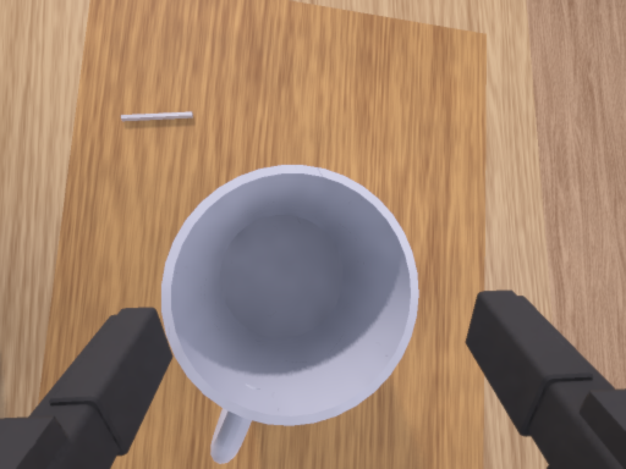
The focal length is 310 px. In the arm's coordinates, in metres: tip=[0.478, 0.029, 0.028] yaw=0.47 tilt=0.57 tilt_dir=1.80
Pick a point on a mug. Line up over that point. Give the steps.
Mug: pixel (287, 298)
Spot straight below the gripper: (289, 287)
Gap right in the image ≈ 0.000 m
Gap up in the image ≈ -0.008 m
Image right, in the arm's axes = (cos(yaw), sin(yaw)) = (cos(0.47), sin(0.47)) = (0.892, 0.453)
Image up, in the arm's axes = (-sin(yaw), cos(yaw)) = (-0.453, 0.892)
Move = gap right × image right + gap up × image up = 0.000 × (0.892, 0.453) + (-0.008) × (-0.453, 0.892) = (0.004, -0.007) m
New position = tip + move = (0.478, 0.029) + (0.004, -0.007) = (0.482, 0.022) m
Length of the move = √(0.004² + (-0.007)²) = 0.008 m
Lined up before the move (within 0.02 m)? 0.008 < 0.02, so yes
